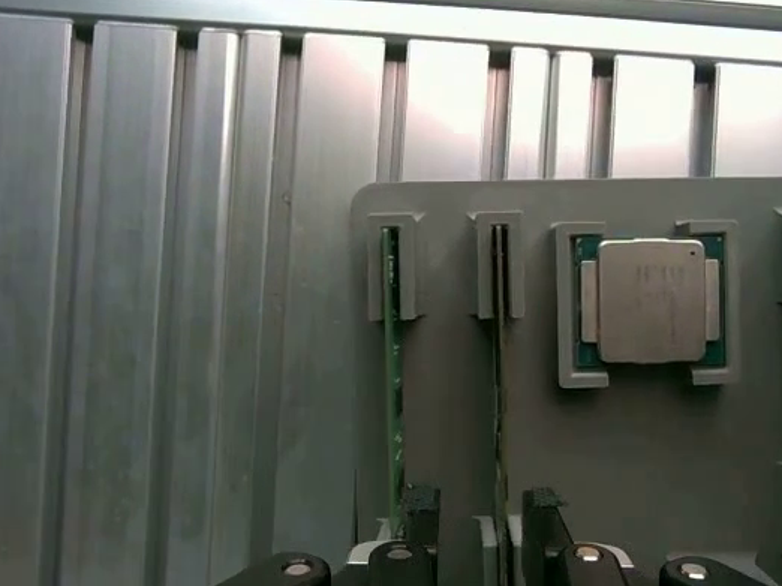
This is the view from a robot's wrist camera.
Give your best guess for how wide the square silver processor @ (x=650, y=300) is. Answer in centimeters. Approximately 3.7 centimeters
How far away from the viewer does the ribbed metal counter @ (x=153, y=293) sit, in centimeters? Approximately 22.4 centimeters
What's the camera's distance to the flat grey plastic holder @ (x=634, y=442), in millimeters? Approximately 217 millimeters
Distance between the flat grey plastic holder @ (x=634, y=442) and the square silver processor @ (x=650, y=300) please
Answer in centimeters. Approximately 5.5 centimeters
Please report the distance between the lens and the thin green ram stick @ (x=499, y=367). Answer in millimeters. Approximately 207 millimeters
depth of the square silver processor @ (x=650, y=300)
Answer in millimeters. Approximately 203 millimeters
